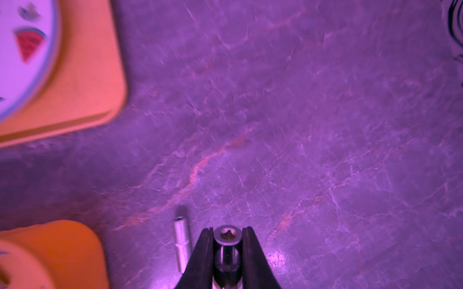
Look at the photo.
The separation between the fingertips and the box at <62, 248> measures 13.9 centimeters.
